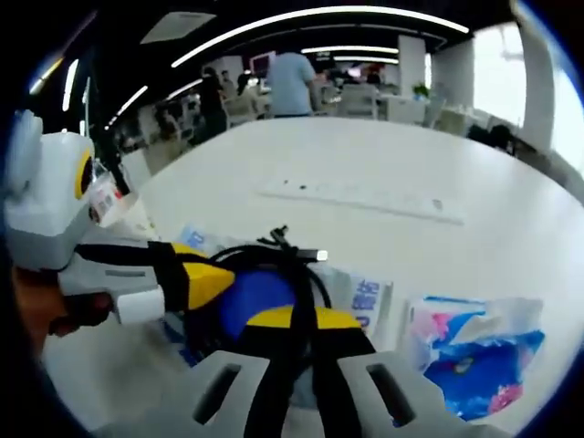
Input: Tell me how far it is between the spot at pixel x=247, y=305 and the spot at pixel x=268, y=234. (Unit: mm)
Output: 95 mm.
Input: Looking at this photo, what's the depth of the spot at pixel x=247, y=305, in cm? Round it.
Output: 13 cm.
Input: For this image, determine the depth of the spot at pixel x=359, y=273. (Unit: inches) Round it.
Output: 6 in.
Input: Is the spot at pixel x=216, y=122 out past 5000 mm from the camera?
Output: No.
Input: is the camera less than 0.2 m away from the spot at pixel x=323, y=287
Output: Yes.
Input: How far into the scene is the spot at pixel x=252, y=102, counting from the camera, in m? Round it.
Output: 2.25 m.
